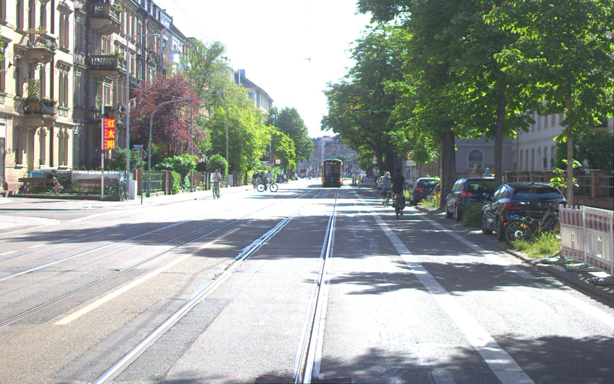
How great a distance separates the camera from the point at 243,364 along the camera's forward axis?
8.78 meters

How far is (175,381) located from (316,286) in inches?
264

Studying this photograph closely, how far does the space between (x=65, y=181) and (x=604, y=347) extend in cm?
4922

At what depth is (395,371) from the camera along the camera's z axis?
27.9ft

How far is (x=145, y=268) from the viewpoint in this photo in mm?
17295

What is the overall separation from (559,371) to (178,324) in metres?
3.87

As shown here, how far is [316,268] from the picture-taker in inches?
690

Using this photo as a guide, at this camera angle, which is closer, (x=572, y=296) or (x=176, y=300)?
(x=176, y=300)

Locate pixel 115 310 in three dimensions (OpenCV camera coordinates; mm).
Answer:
(-2063, 1322, 11919)

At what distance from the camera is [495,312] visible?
41.4 ft

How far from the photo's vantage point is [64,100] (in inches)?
2430

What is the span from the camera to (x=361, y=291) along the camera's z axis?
47.1 ft

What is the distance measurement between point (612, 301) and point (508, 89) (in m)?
19.9

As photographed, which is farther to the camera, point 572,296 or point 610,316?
point 572,296

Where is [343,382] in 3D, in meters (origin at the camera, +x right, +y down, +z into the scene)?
(0.29, 1.42, 8.06)

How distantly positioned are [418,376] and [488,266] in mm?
11133

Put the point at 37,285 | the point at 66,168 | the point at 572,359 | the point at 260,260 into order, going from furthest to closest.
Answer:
1. the point at 66,168
2. the point at 260,260
3. the point at 37,285
4. the point at 572,359

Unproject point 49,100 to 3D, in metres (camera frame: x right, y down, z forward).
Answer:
(-14.00, -4.75, 60.09)

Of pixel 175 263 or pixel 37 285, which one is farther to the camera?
pixel 175 263

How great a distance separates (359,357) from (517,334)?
7.59ft

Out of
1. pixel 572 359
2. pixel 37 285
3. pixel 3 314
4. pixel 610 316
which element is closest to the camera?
pixel 572 359

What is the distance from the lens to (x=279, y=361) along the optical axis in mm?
8916

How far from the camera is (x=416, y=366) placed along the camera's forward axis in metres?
8.84
